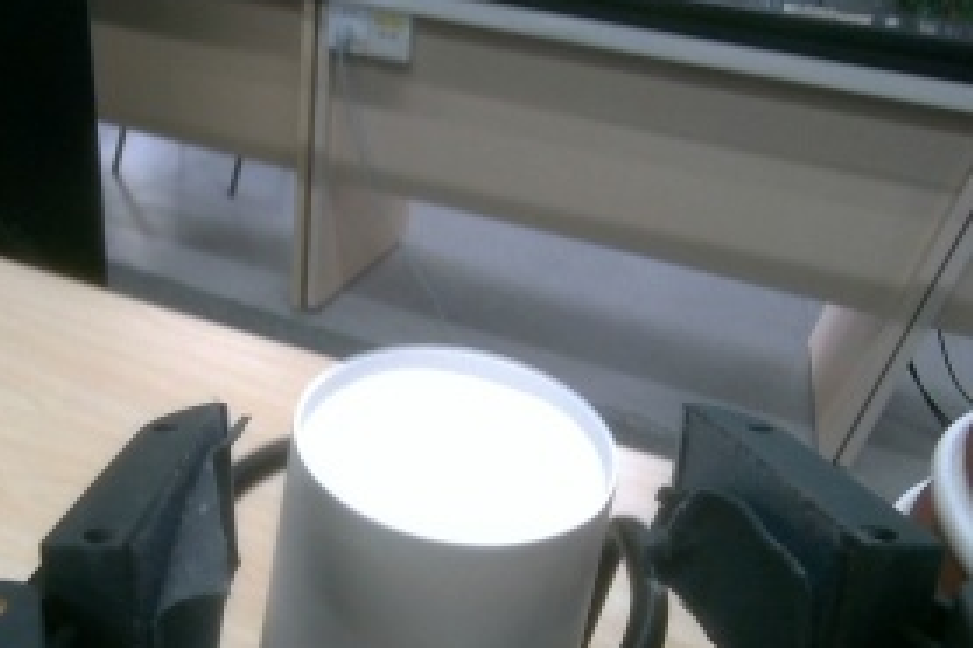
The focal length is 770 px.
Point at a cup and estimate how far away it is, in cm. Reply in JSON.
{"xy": [453, 453], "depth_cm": 10.1}
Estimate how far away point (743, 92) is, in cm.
126.5
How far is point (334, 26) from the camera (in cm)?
144.3
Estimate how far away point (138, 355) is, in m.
0.420
